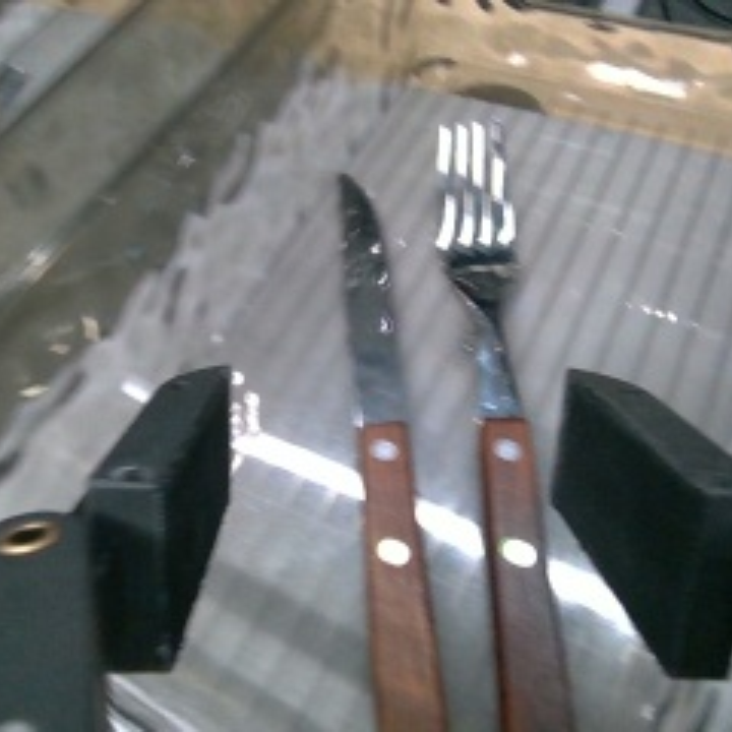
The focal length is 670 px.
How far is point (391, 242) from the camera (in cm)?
22.7
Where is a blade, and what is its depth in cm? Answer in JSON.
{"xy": [367, 279], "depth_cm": 21.6}
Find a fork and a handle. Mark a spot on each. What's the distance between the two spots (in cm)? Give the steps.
Fork: pixel (480, 221), depth ≈ 22.6 cm
Handle: pixel (407, 690), depth ≈ 15.1 cm
Gap in the image plane ≈ 12.8 cm
Depth gap = 22.6 − 15.1 = 7.5 cm
Straight-line distance = √(gap in the image plane² + depth gap²) = √(12.8² + 7.5²) = 14.8 cm
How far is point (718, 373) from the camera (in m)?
0.190
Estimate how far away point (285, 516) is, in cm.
18.1
